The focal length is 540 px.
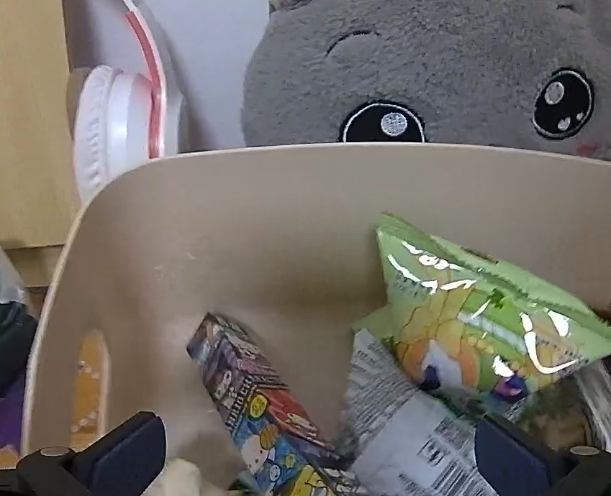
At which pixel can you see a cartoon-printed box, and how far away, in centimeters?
(265, 396), 21.6 centimeters

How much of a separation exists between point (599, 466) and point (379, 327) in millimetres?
175

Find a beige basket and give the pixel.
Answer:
[252, 223]

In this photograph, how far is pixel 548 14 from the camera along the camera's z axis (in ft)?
0.799

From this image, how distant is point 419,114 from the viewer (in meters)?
0.259

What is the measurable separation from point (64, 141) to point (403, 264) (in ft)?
0.631

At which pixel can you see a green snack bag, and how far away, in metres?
(487,310), 0.225 metres

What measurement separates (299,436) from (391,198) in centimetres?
12.1

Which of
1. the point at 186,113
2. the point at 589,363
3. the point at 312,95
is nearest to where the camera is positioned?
the point at 589,363

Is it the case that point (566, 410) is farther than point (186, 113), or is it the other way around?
point (186, 113)

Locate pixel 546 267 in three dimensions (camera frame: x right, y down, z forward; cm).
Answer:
(14.3, 1.0, 29.9)

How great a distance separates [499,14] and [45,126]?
0.244 metres

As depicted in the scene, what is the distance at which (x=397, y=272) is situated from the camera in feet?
0.767

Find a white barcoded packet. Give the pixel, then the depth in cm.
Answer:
[417,456], 19.4 cm

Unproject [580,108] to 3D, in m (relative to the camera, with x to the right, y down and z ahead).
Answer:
(0.155, -0.083, 0.274)

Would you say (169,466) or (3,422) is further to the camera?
(3,422)

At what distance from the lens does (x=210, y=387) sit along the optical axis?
0.243 meters

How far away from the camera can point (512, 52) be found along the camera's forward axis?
248mm

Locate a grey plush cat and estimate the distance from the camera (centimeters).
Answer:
(454, 37), 24.3 centimeters

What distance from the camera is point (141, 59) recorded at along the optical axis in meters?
0.276

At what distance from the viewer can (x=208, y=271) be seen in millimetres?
272

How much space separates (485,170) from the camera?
252 millimetres
